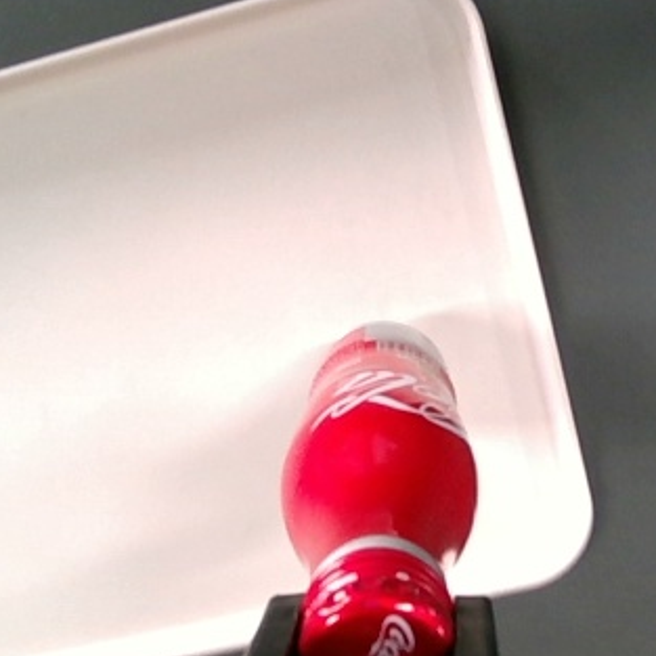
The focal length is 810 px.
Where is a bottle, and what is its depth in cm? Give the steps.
Position in the image: (380, 466)
Opposite edges: (286, 519), (468, 532)
Span in the image = sqrt((468 - 286)^2 + (532 - 519)^2) = 182 px
Actual span ≈ 4.4 cm
Depth = focal length * actual span / span in the image = 810 * 4.4 / 182 = 19.6 cm
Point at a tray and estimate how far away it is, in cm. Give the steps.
Position in the image: (49, 290)
Opposite edges: (62, 54), (199, 655)
Span in the image = sqrt((199 - 62)^2 + (655 - 54)^2) = 616 px
Actual span ≈ 27.3 cm
Depth = focal length * actual span / span in the image = 810 * 27.3 / 616 = 35.9 cm
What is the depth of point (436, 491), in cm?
18.6
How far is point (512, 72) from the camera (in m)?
0.332
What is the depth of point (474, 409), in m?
0.356
